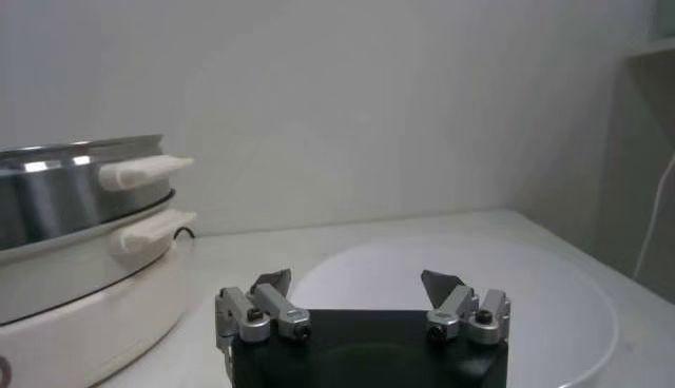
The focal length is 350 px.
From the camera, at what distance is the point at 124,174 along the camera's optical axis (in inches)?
11.90

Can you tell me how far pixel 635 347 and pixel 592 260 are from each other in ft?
0.596

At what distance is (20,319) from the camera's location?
0.270 m

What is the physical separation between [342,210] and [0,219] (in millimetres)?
524

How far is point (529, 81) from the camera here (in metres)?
0.651

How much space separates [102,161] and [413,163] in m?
0.525

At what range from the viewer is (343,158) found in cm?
68.5

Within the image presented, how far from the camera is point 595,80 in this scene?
65.3 centimetres

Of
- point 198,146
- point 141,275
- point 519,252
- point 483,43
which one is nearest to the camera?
point 141,275

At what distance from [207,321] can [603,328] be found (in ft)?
1.317

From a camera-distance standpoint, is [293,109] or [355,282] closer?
[355,282]

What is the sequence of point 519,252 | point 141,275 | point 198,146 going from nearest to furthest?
point 141,275 < point 519,252 < point 198,146

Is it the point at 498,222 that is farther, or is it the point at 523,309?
the point at 498,222

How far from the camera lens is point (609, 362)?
28.5 centimetres

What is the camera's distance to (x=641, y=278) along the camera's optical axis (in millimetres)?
710

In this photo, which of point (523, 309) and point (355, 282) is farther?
point (355, 282)

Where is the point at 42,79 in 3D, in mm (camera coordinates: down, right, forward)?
(-232, -597, 684)

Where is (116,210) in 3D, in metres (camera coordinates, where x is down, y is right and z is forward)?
(0.014, -0.206, 0.313)

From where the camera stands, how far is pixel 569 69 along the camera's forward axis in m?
0.647

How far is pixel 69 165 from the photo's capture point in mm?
281

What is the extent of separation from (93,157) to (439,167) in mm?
569

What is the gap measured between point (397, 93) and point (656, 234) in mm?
588

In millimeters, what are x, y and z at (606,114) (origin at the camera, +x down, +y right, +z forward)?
(-159, 520, 670)
